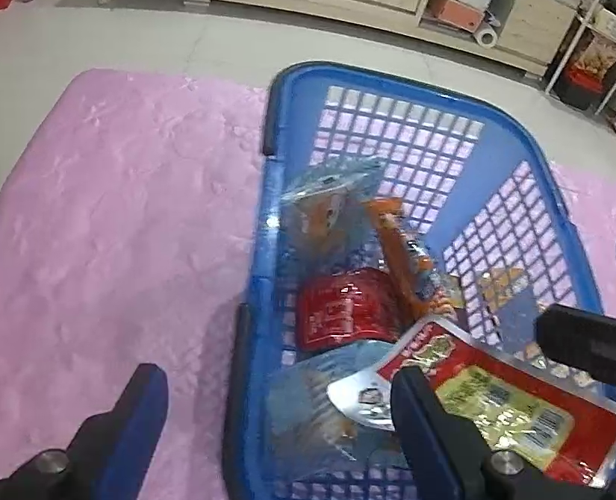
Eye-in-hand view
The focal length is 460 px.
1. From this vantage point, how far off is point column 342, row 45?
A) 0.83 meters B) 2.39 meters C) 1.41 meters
C) 1.41 meters
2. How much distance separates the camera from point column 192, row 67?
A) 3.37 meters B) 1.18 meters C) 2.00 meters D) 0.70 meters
B) 1.18 meters
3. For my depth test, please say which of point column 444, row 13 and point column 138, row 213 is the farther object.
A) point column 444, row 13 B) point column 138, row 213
A) point column 444, row 13
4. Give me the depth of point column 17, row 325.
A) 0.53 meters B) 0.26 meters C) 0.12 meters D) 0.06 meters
B) 0.26 meters
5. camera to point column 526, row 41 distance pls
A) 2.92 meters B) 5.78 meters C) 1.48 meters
C) 1.48 meters
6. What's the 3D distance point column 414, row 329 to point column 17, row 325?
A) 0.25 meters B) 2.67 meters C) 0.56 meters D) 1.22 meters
A) 0.25 meters
